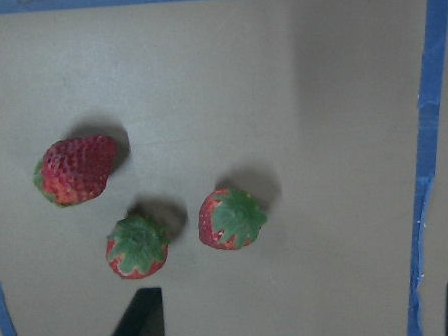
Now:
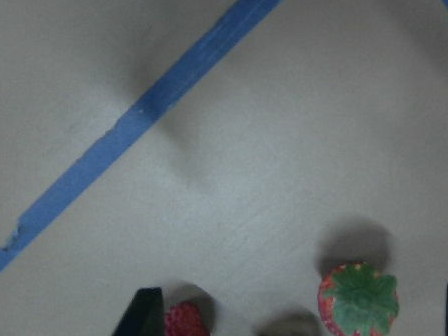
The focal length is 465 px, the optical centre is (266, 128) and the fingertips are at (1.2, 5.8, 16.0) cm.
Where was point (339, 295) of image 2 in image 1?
[227, 201]
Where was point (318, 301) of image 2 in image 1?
[205, 201]
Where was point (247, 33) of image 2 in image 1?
out of view
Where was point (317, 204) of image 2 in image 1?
[252, 137]
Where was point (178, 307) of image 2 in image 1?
[105, 137]
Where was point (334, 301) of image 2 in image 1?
[220, 203]
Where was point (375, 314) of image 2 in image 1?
[242, 227]
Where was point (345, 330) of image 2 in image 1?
[214, 226]
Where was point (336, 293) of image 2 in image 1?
[225, 199]
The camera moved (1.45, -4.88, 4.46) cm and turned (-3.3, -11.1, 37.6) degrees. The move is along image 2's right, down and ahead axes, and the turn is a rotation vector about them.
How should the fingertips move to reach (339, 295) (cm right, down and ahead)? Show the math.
Same point in image 1: (227, 201)
Lens distortion: small
With the camera's turn undone = (227, 201) rotated by (3.3, 11.1, -37.6) degrees = (356, 156)
Disparity in y = 156 - 295 = -139 px
Pixels from centre = 156 - 128 = 28 px
Depth = (focal length · move down - pixels from centre · move ahead) / disparity = (465 · (-4.88) - 28 · 4.46) / (-139) = (-2269.2 - 124.88) / (-139) = -2394.08 / (-139) = 17.2 cm
Right of the camera = (x - centre x) · depth / focal length = (339 - 266) · 17.2 / 465 = 2.7 cm
Down from the camera = (y - centre y) · depth / focal length = (295 - 128) · 17.2 / 465 = 6.2 cm
Offset = (right, down, depth) - fingertips = (2.7, 6.2, 17.2) - (1.2, 5.8, 16.0) = (1.5, 0.4, 1.2) cm
Is that point where the fingertips would close? maybe
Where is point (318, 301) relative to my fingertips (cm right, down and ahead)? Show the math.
Same point in image 1: (205, 201)
Lens distortion: small
With the camera's turn undone = (205, 201) rotated by (3.3, 11.1, -37.6) degrees = (338, 169)
Disparity in y = 169 - 301 = -132 px
Pixels from centre = 169 - 128 = 41 px
Depth = (focal length · move down - pixels from centre · move ahead) / disparity = (465 · (-4.88) - 41 · 4.46) / (-132) = (-2269.2 - 182.86) / (-132) = -2452.06 / (-132) = 18.6 cm
Right of the camera = (x - centre x) · depth / focal length = (318 - 266) · 18.6 / 465 = 2.1 cm
Down from the camera = (y - centre y) · depth / focal length = (301 - 128) · 18.6 / 465 = 6.9 cm
Offset = (right, down, depth) - fingertips = (2.1, 6.9, 18.6) - (1.2, 5.8, 16.0) = (0.9, 1.1, 2.6) cm
Is that point where the fingertips would close? no
